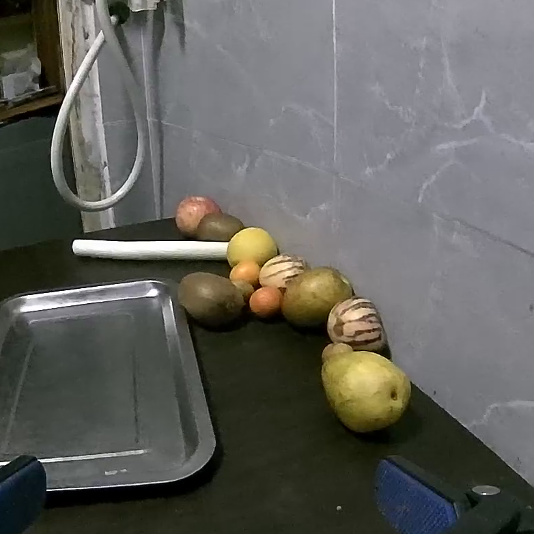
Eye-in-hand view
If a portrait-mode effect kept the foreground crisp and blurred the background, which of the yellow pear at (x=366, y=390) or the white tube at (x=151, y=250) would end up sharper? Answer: the yellow pear
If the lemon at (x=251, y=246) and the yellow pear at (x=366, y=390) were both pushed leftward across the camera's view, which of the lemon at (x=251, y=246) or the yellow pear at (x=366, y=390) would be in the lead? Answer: the lemon
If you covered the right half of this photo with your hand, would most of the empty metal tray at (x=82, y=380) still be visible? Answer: yes
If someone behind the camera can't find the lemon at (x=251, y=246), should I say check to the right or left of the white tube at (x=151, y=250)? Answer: right
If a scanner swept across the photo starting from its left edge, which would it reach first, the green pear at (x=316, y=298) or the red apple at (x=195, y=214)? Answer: the red apple
